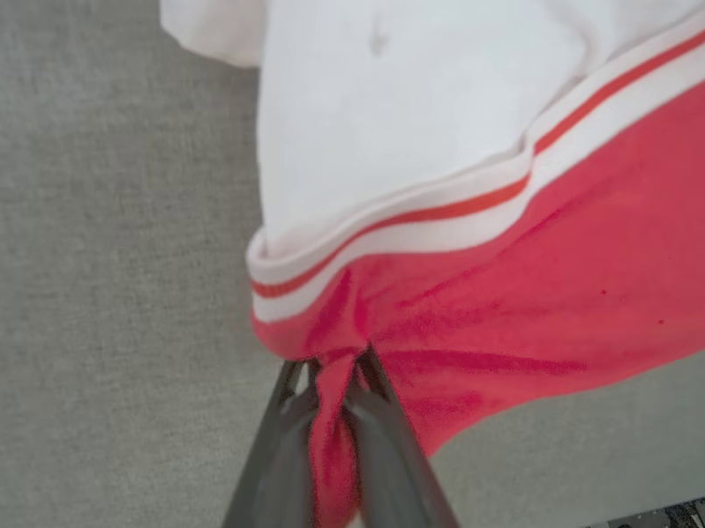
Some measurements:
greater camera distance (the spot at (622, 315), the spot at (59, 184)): the spot at (622, 315)
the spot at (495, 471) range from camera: 14.8 cm
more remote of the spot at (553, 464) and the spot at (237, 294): the spot at (553, 464)
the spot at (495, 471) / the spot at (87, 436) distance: 13.0 cm
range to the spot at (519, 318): 12.4 cm
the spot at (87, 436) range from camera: 11.8 cm
